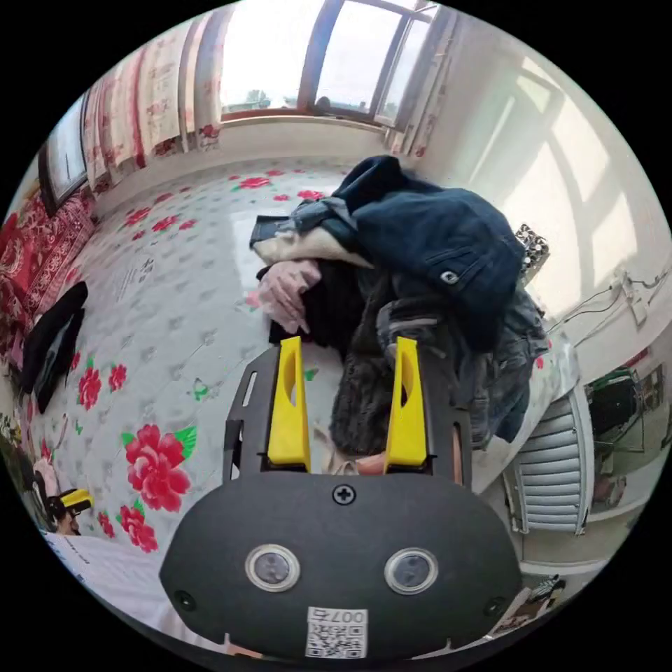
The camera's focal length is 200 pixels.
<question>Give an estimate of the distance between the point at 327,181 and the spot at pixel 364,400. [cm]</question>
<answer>Going straight from the point at 327,181 to the spot at pixel 364,400 covers 126.2 centimeters.</answer>
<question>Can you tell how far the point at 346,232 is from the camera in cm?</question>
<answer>The point at 346,232 is at a depth of 37.9 centimeters.</answer>
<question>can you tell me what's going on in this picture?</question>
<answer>a gripper with two yellow fingers is held in front of a heap of mostly dark clothes on a pale surface with red flowers, in a bright room with a window.</answer>
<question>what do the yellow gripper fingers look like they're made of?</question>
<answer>they look like they're made of hard plastic.</answer>
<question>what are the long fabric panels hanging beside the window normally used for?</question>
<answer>blocking light and giving privacy</answer>
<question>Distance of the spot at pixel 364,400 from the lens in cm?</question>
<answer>In camera coordinates, the spot at pixel 364,400 has a depth of 37.0 centimeters.</answer>
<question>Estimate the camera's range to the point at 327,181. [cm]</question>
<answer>Relative to the camera, the point at 327,181 sits at a depth of 97.2 centimeters.</answer>
